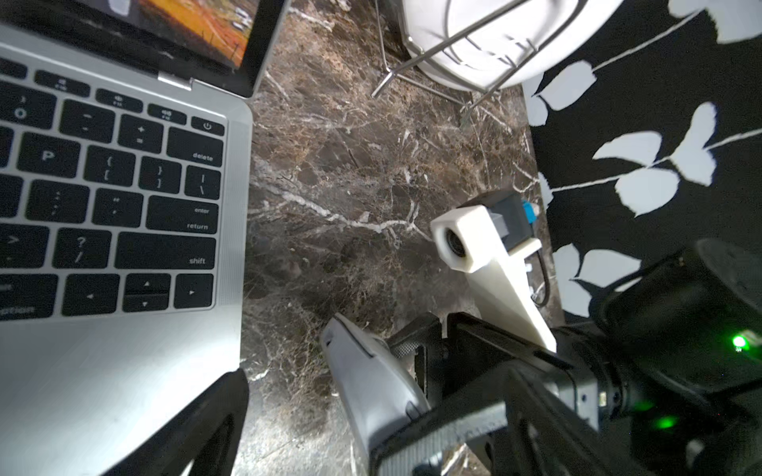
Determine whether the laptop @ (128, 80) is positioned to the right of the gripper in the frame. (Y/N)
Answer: N
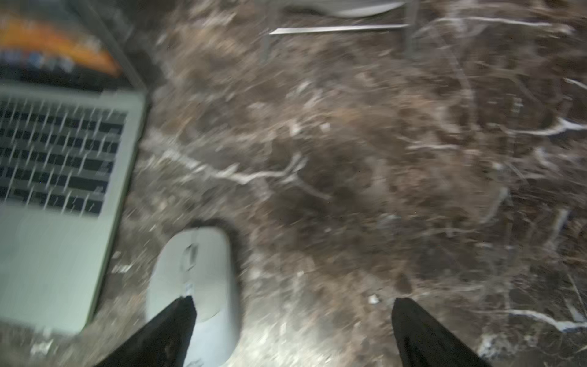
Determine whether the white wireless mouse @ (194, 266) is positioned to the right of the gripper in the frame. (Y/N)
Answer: N
